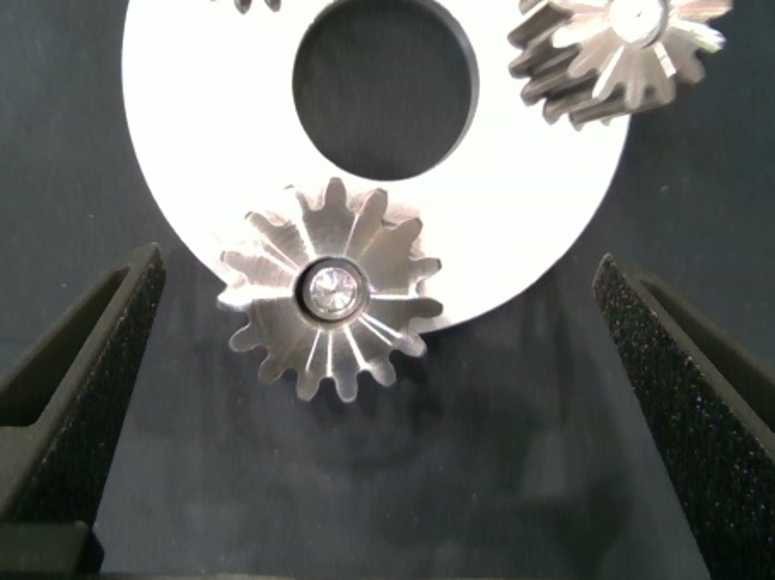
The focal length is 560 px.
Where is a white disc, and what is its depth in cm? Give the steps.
Pixel: (507, 198)
Endpoints: (137, 155), (618, 155)
Span in the image = 618 − 137 = 481 px
True span ≈ 13.4 cm
Distance from the camera = focal length × true span ÷ span in the image = 560 × 13.4 ÷ 481 = 15.6 cm
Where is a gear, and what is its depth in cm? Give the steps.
Pixel: (328, 266)
Endpoints: (236, 332), (416, 257)
Span in the image = √((416 − 236)² + (332 − 257)²) = 195 px
True span ≈ 4.0 cm
Distance from the camera = focal length × true span ÷ span in the image = 560 × 4.0 ÷ 195 = 11.5 cm
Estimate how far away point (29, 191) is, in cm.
15.4
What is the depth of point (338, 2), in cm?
15.2
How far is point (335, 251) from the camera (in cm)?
11.2
